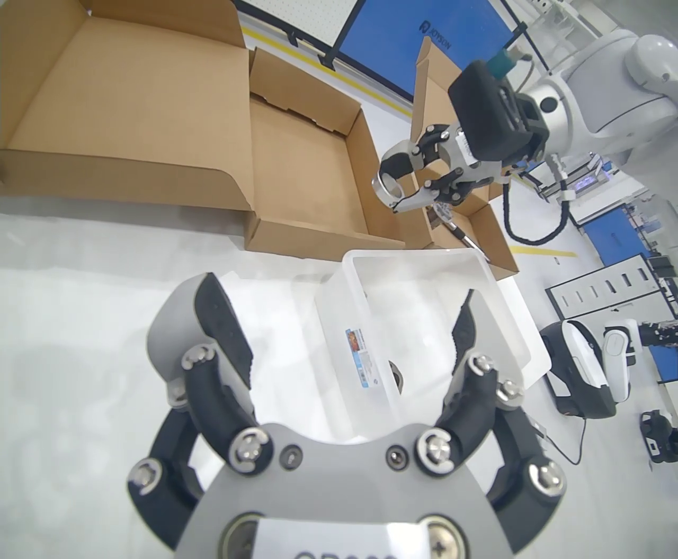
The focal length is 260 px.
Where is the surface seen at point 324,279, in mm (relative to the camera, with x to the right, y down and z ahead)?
(-18, -1, 349)

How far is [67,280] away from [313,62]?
2.270 metres

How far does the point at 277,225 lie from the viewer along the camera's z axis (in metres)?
0.269

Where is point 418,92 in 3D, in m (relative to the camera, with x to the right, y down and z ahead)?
(0.161, -0.374, 0.489)

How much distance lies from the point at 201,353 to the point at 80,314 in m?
0.204

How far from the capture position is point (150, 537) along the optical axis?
0.545 feet

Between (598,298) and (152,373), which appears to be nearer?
(152,373)

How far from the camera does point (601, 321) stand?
5.971ft

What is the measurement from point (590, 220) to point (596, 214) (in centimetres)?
11.1

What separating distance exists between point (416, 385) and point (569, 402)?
2.166 meters

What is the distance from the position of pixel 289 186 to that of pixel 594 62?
0.367 metres

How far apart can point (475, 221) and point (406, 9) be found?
1.961 m

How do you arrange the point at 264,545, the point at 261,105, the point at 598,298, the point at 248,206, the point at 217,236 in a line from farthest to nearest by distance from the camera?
1. the point at 598,298
2. the point at 261,105
3. the point at 217,236
4. the point at 248,206
5. the point at 264,545

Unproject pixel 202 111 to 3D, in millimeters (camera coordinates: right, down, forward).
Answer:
(-157, -195, 284)

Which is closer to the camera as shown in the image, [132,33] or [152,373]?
[152,373]

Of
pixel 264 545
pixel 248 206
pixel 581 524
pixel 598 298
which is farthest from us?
pixel 598 298

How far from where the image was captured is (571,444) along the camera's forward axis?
5.653 ft

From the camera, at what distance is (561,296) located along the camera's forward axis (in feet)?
7.201

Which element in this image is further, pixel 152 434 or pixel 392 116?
pixel 392 116

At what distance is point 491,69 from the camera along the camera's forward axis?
0.553 feet

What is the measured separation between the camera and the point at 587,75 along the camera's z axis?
21.0 cm

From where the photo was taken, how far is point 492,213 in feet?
2.062

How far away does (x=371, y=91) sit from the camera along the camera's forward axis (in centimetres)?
207.6
